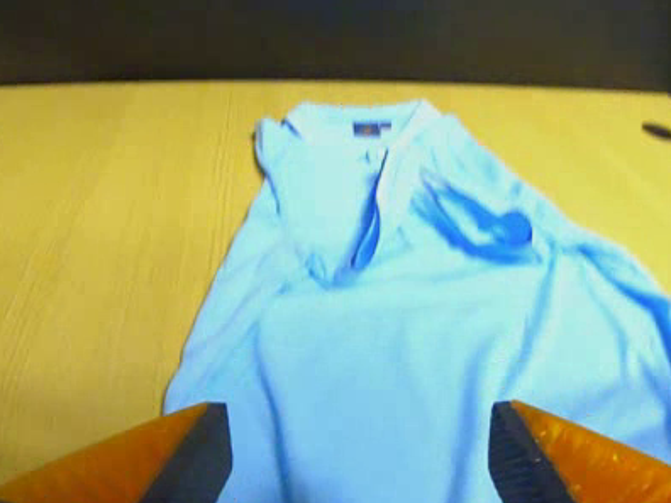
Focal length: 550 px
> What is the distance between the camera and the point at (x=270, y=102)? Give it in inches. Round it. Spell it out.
twenty-two inches
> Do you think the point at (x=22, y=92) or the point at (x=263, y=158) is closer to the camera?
the point at (x=263, y=158)
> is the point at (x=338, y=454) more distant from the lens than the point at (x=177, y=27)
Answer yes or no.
no
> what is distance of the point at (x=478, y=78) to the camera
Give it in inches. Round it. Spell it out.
twenty-six inches
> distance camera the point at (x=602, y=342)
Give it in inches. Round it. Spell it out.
twelve inches
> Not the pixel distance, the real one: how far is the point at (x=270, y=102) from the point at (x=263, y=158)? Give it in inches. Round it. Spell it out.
five inches
